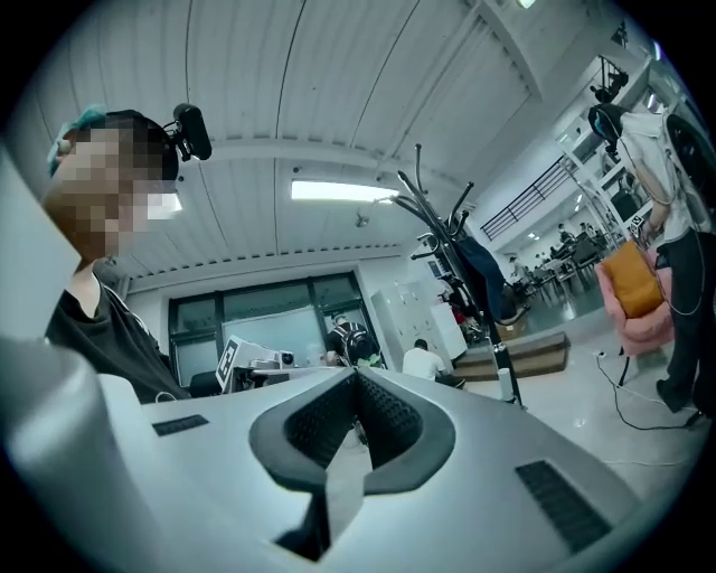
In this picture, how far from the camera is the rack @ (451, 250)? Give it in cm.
Approximately 51.3 cm.

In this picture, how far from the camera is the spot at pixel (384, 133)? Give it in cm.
Approximately 137.2 cm.

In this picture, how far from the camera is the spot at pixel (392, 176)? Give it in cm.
Approximately 192.2 cm.

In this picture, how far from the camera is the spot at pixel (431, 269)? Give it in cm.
Approximately 410.2 cm.

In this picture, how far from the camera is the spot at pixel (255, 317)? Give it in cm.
Approximately 264.8 cm.

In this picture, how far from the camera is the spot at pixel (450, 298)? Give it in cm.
Approximately 345.5 cm.

